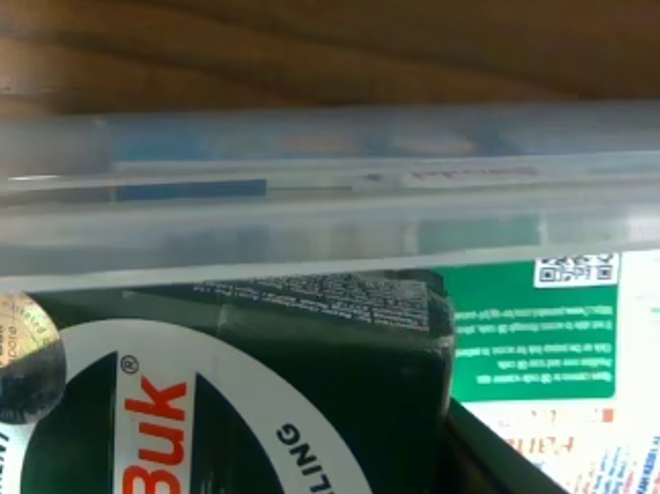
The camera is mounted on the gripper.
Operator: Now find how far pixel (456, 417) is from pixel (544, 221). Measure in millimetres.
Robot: Just about 41 mm.
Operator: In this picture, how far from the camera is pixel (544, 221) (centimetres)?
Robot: It's about 11.5 cm away.
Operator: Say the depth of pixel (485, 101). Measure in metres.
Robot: Maybe 0.166 m.
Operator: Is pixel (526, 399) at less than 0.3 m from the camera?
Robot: yes
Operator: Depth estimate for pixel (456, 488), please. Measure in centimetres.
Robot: It's roughly 8.4 cm from the lens.
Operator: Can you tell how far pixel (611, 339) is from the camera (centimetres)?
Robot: Maybe 12.2 cm.
